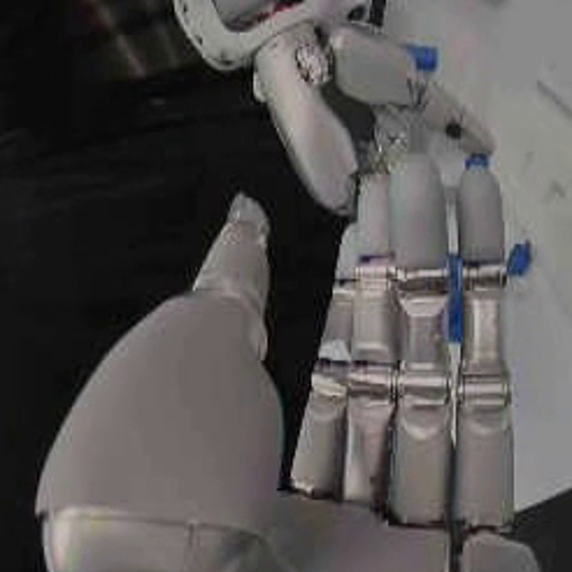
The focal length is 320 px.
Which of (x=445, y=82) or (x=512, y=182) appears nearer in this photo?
(x=512, y=182)

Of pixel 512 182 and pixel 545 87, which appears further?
pixel 512 182

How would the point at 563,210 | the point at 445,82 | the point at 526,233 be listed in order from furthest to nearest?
the point at 445,82
the point at 526,233
the point at 563,210

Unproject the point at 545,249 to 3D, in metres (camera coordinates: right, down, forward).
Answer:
(0.154, -0.020, 0.153)

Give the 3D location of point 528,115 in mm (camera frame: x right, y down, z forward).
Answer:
(150, -87, 155)

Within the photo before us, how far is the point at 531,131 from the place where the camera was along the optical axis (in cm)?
15.4

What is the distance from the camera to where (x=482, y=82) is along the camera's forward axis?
193mm

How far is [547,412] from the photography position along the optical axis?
156 millimetres

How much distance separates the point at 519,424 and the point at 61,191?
4.884ft

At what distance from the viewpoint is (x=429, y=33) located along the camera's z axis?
0.792 feet

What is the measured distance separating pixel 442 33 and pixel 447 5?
0.068ft

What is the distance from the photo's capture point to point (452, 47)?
0.217m

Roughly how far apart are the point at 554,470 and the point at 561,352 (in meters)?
0.063

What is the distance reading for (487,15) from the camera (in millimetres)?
173

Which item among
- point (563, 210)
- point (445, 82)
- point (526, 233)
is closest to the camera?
point (563, 210)

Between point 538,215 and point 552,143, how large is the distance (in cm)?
3.6

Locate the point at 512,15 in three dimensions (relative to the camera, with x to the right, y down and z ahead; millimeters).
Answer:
(147, -144, 150)

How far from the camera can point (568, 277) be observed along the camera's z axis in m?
0.136

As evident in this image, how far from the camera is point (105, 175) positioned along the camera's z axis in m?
1.161

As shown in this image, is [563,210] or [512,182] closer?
[563,210]

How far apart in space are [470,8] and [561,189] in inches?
5.45

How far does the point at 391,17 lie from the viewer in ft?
0.961
